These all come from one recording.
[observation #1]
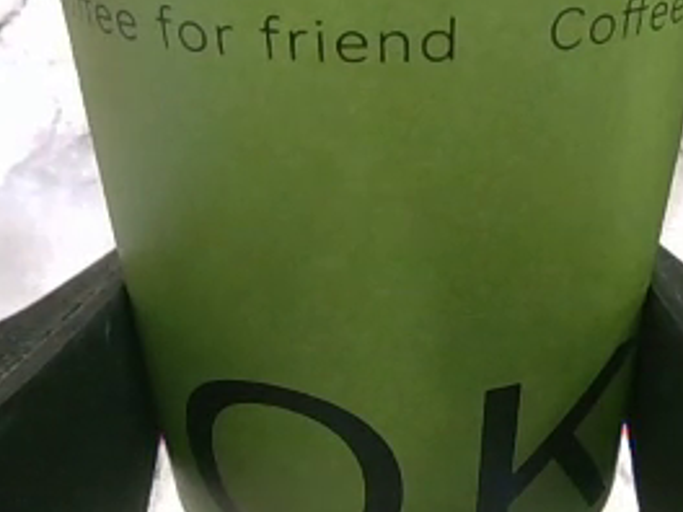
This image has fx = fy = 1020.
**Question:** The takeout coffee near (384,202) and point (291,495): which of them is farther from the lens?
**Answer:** point (291,495)

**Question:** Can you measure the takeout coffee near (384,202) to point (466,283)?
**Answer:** around 1.3 centimetres

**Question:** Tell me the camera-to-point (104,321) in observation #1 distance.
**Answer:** around 11.7 centimetres

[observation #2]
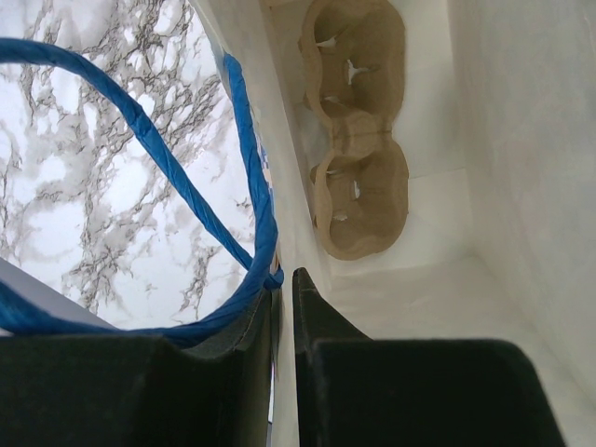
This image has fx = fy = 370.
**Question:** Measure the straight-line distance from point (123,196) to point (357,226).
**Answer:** around 28.1 centimetres

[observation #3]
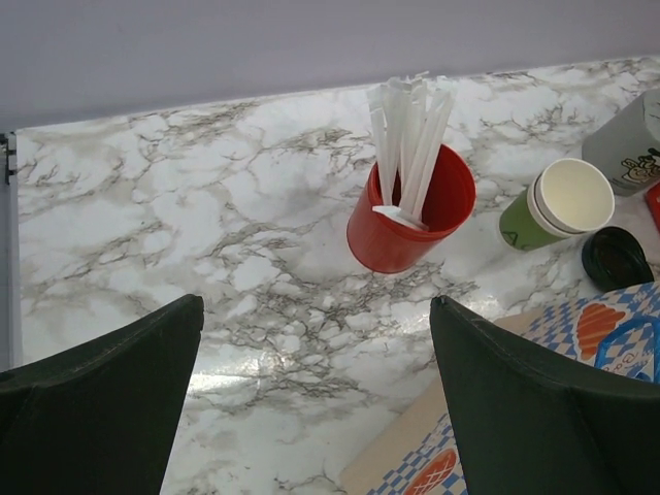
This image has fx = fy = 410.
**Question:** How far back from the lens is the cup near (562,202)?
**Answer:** around 44.4 centimetres

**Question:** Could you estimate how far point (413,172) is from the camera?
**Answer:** around 42.0 centimetres

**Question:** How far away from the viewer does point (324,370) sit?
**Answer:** around 47.9 centimetres

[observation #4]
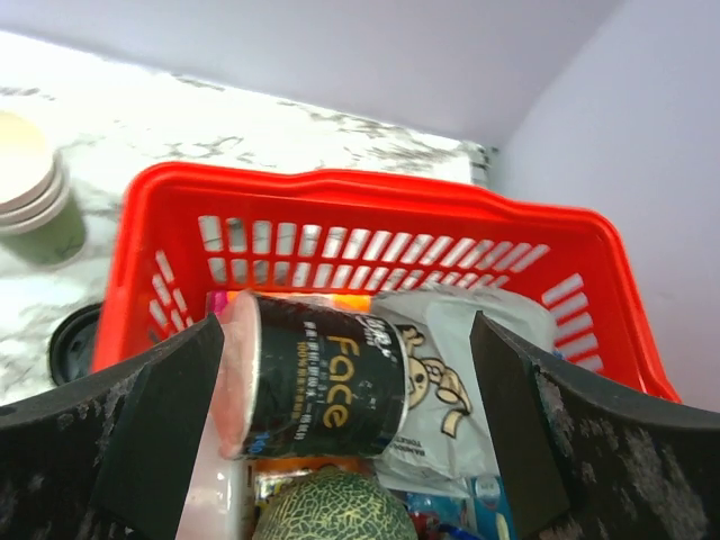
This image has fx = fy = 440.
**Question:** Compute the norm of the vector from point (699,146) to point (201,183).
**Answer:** around 38.4 centimetres

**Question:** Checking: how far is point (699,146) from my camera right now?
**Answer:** around 35.6 centimetres

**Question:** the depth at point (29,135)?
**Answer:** around 32.8 centimetres

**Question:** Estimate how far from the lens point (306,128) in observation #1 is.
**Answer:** around 9.2 centimetres

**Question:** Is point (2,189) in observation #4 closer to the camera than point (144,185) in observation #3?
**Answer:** yes

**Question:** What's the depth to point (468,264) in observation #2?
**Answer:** around 36.3 centimetres

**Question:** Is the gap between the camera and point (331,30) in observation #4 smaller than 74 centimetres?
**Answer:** yes

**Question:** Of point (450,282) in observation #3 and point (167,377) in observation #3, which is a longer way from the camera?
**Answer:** point (450,282) in observation #3

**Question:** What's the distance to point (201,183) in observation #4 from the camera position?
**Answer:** around 24.6 centimetres

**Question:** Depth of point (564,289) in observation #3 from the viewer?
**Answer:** around 54.9 centimetres

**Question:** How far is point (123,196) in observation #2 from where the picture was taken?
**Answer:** around 43.1 centimetres

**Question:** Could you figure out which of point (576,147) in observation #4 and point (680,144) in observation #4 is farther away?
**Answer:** point (576,147) in observation #4

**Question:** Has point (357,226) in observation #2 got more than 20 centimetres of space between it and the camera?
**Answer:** yes

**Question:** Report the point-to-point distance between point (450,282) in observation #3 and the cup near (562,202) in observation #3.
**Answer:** around 16.3 centimetres

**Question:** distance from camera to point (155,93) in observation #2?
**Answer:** around 38.6 centimetres

